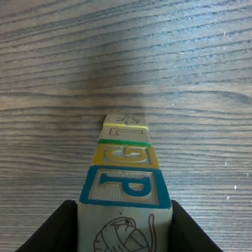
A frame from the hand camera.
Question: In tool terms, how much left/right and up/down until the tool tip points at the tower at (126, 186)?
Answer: Go 0.5 cm to the right and 1.4 cm up.

